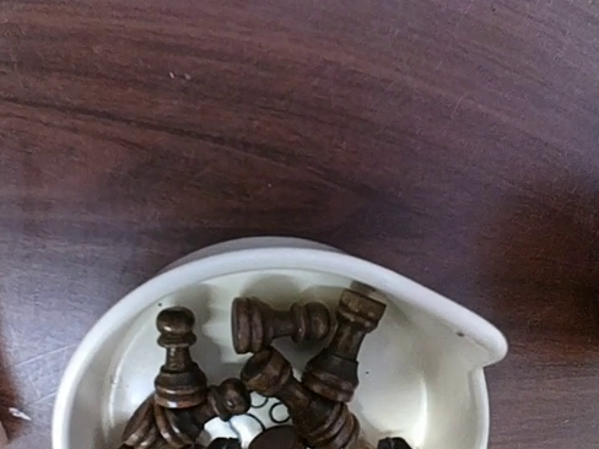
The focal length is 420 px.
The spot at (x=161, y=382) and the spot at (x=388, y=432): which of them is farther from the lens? the spot at (x=388, y=432)
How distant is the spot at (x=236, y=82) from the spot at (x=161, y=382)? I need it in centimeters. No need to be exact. approx. 9 centimetres
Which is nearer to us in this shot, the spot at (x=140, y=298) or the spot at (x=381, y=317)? the spot at (x=140, y=298)
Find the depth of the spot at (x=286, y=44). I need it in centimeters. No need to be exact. approx. 13 centimetres
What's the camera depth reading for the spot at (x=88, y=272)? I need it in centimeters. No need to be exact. approx. 12 centimetres
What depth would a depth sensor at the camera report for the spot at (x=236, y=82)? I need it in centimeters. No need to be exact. approx. 13 centimetres
